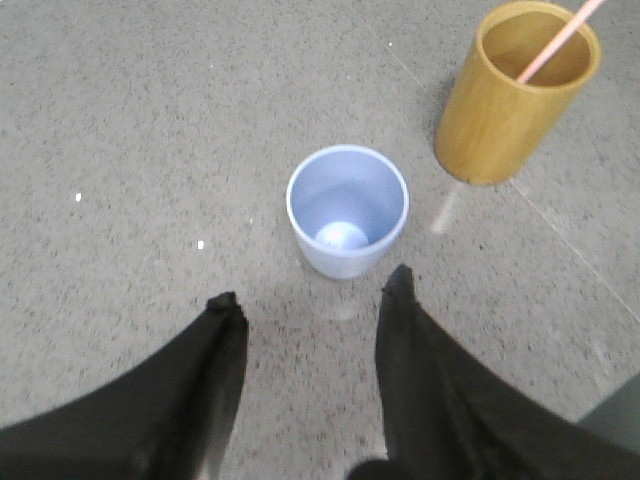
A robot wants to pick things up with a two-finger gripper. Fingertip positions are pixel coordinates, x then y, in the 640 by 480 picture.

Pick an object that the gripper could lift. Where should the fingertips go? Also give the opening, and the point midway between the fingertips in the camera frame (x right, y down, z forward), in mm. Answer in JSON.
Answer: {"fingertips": [[281, 209], [411, 221]], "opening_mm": 90, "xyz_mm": [17, -1, 337]}

